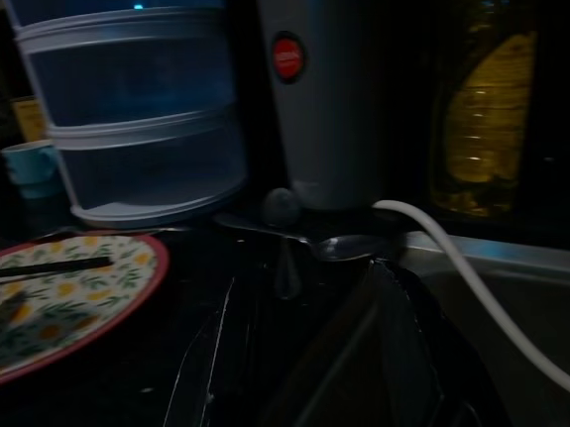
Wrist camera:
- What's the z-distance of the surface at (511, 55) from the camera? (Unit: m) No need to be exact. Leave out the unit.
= 0.35
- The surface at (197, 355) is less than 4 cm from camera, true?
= no
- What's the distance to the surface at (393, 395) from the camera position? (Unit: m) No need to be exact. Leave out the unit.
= 0.09
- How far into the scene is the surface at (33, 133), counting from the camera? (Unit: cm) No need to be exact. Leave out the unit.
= 67
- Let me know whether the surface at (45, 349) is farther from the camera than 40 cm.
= no
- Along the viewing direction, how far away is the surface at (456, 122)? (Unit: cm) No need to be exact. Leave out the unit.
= 40
